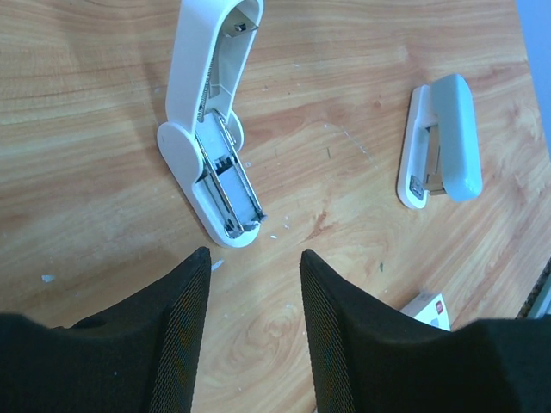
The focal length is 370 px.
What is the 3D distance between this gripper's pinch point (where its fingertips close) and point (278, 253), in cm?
5.1

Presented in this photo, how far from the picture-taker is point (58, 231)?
13.0 cm

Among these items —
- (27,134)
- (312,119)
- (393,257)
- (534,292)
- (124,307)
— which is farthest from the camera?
(534,292)

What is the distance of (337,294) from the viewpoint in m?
0.098

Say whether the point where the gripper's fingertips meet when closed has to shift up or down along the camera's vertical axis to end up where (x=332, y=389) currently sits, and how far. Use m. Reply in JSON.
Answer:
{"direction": "down", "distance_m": 0.020}

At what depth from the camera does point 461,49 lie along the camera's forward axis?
39.1cm

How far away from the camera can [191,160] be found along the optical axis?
0.148 metres

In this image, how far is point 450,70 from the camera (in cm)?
36.8

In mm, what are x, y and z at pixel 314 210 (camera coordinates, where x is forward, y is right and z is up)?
(220, 23, -2)

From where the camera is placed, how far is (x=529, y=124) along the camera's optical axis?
20.25 inches

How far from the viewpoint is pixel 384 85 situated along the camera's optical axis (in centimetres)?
28.5

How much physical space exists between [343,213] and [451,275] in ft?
0.487

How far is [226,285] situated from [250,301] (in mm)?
17

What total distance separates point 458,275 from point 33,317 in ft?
1.058

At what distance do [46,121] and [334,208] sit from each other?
0.161 m

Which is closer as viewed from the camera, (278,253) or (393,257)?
(278,253)

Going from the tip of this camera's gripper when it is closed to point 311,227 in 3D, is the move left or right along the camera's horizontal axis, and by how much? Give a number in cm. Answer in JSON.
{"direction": "right", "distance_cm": 2.9}

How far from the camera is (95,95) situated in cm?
14.4

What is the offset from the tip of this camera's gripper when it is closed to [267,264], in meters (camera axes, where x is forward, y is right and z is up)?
(0.044, 0.004, -0.010)

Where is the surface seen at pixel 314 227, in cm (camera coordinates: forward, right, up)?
(21.9, 2.3, -1.2)

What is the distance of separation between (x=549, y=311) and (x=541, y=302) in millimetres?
30

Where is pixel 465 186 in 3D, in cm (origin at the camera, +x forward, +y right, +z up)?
(24.7, 12.3, 1.3)

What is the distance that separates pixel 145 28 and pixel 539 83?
24.57 inches

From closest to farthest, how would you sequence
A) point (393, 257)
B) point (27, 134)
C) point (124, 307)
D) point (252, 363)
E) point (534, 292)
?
point (124, 307) → point (27, 134) → point (252, 363) → point (393, 257) → point (534, 292)

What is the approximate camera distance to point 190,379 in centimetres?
9.9
